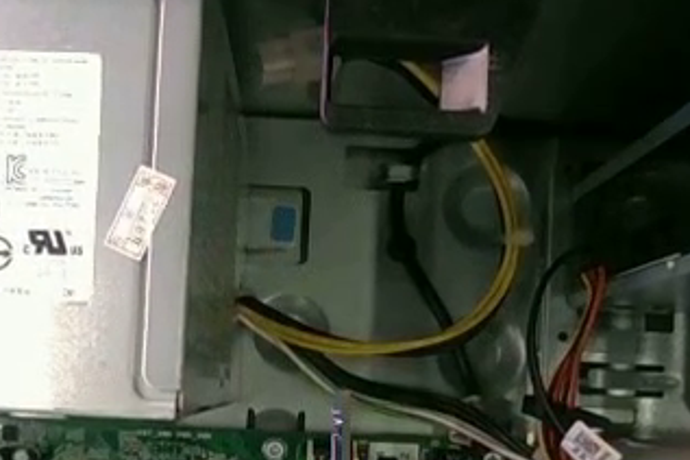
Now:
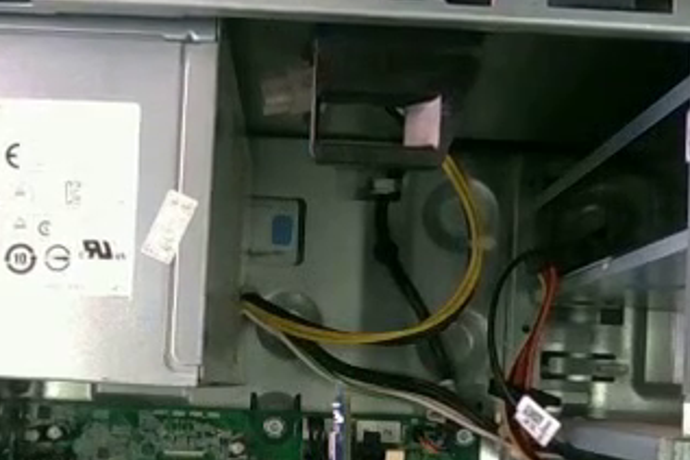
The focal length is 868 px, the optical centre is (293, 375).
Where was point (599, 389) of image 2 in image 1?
[646, 405]
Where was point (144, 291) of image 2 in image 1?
[108, 294]
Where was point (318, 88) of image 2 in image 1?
[332, 39]
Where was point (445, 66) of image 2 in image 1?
[494, 7]
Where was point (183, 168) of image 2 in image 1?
[157, 139]
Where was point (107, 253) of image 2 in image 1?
[60, 247]
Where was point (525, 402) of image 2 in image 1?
[578, 428]
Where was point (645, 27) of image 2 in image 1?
out of view
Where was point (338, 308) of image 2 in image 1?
[347, 314]
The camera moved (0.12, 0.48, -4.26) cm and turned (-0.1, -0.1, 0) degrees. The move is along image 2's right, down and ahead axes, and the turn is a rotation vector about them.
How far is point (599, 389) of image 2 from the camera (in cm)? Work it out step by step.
Match in image 1: (646, 405)
Lens distortion: small
With the camera's turn undone = (646, 405) rotated by (0.1, 0.1, 0) degrees = (648, 404)
Parallax in x = 648 - 599 = 49 px
Pixels from centre = 648 - 293 = 355 px
Depth = (focal length * move right - pixels from centre * move ahead) / parallax = (868 * 0.12 - 355 * (-4.26)) / 49 = (104.16 - (-1512.3)) / 49 = 1616.46 / 49 = 33.0 cm
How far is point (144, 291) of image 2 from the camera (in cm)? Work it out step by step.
Match in image 1: (108, 294)
Lens distortion: small
With the camera's turn undone = (108, 294) rotated by (0.1, 0.1, 0) degrees = (110, 293)
Parallax in x = 110 - 144 = -34 px
Pixels from centre = 110 - 293 = -183 px
Depth = (focal length * move right - pixels from centre * move ahead) / parallax = (868 * 0.12 - (-183) * (-4.26)) / (-34) = (104.16 - 779.58) / (-34) = -675.42 / (-34) = 19.9 cm
